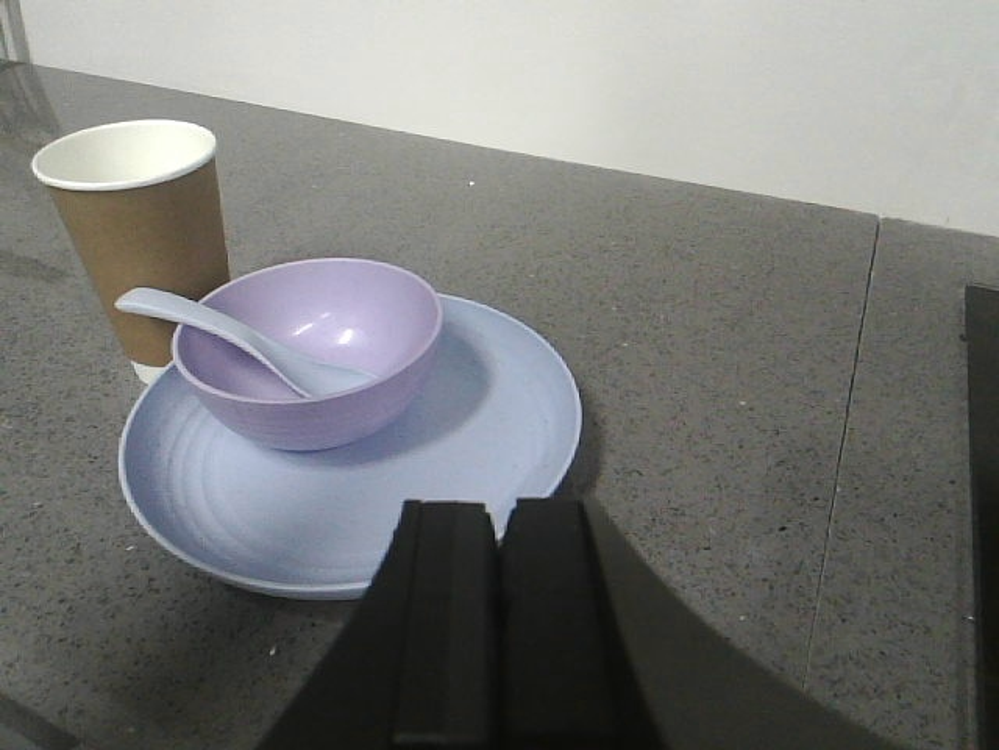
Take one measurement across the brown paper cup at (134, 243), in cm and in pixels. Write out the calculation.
Actual size: about 7.5 cm
Endpoints: (85, 269), (219, 201)
Size in the image = sqrt((219 - 85)^2 + (269 - 201)^2) = 150 px
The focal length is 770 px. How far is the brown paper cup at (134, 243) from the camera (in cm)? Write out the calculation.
Depth = focal length * actual size / size in the image = 770 * 7.5 / 150 = 38.5 cm
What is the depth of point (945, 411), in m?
0.43
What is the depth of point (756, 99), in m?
0.63
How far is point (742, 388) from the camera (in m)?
0.44
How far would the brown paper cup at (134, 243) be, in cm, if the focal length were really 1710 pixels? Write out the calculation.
Depth = focal length * actual size / size in the image = 1710 * 7.5 / 150 = 85.5 cm
